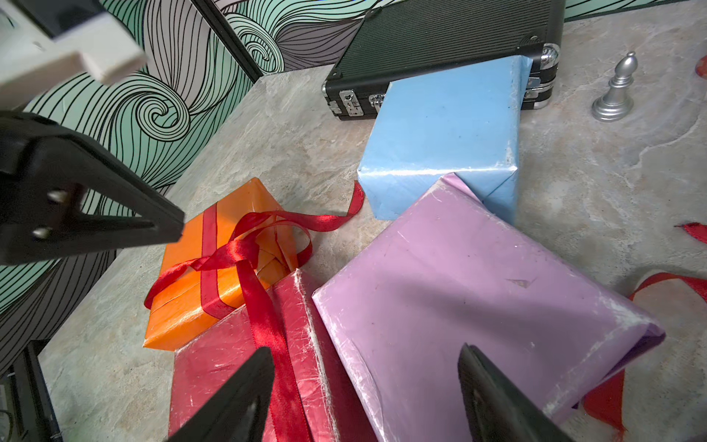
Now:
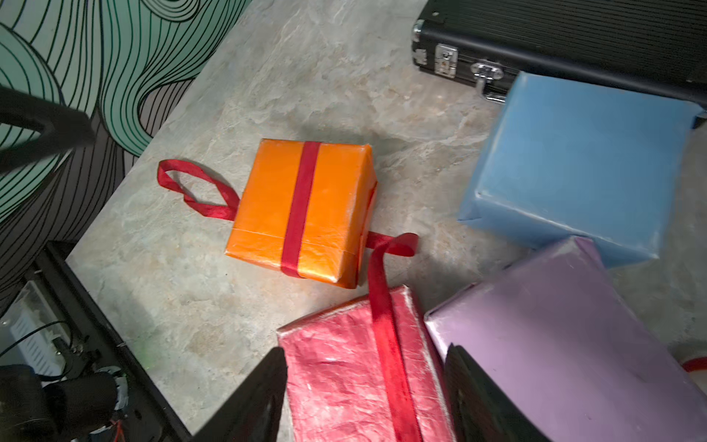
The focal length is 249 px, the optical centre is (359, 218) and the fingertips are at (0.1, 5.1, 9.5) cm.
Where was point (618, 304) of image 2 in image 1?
[486, 218]
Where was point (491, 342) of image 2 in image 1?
[369, 294]
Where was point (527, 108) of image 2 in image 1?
[395, 103]
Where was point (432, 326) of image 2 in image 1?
[316, 298]
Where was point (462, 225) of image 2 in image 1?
[383, 223]
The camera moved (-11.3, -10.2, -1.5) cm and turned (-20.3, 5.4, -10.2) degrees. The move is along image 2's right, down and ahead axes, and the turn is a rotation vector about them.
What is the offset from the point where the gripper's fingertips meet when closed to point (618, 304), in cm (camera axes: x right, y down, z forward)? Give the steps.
Match in image 1: (486, 218)
Lens distortion: small
Corrected for the turn = (486, 218) rotated by (20.3, -5.4, 10.2) degrees = (469, 150)
Parallax in y = 150 − 304 = -154 px
Pixels from centre = 150 − 218 = -68 px
Depth = (focal length × move down − pixels from centre × move ahead) ÷ parallax = (249 × (-10.2) − (-68) × (-1.5)) ÷ (-154) = (-2539.8 − 102) ÷ (-154) = -2641.8 ÷ (-154) = 17.2 cm
Right of the camera ≈ 18.0 cm
Down from the camera ≈ 5.5 cm
Offset = (right, down, depth) − fingertips = (18.0, 5.5, 17.2) − (0.1, 5.1, 9.5) = (17.9, 0.4, 7.7) cm
Between the fingers? no
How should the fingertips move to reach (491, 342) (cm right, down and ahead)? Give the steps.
Match in image 1: (369, 294)
Lens distortion: small
Corrected for the turn = (369, 294) rotated by (20.3, -5.4, 10.2) degrees = (340, 202)
Parallax in x = 340 − 491 = -151 px
Pixels from centre = 340 − 359 = -19 px
Depth = (focal length × move right − pixels from centre × move ahead) ÷ parallax = (249 × (-11.3) − (-19) × (-1.5)) ÷ (-151) = (-2813.7 − 28.5) ÷ (-151) = -2842.2 ÷ (-151) = 18.8 cm
Right of the camera ≈ 10.0 cm
Down from the camera ≈ 8.7 cm
Offset = (right, down, depth) − fingertips = (10.0, 8.7, 18.8) − (0.1, 5.1, 9.5) = (9.9, 3.6, 9.3) cm
Between the fingers? no
